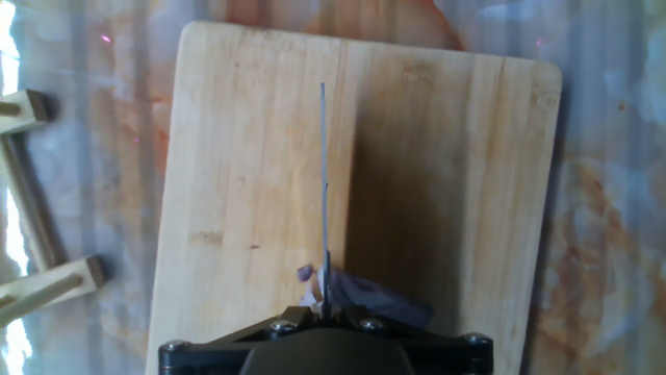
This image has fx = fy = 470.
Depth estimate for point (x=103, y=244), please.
I'd estimate 31.0 centimeters.

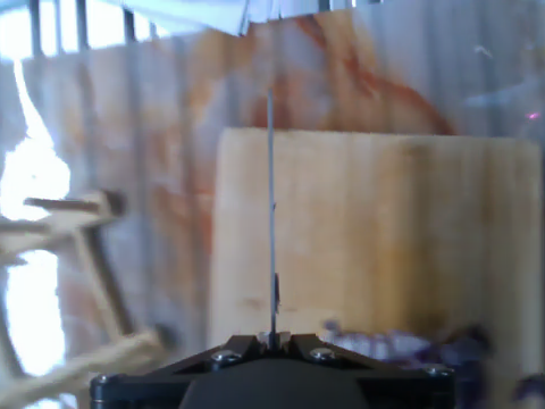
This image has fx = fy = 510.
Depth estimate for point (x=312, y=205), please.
I'd estimate 38.1 centimeters.

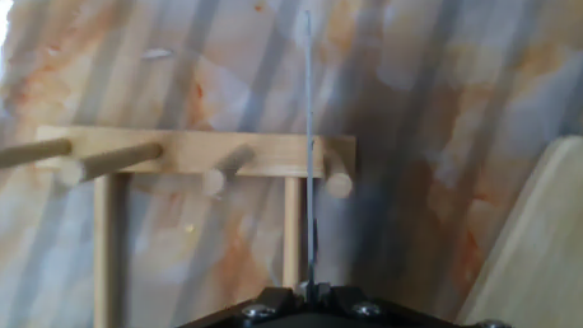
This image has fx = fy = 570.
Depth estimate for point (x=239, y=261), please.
I'd estimate 30.7 centimeters.

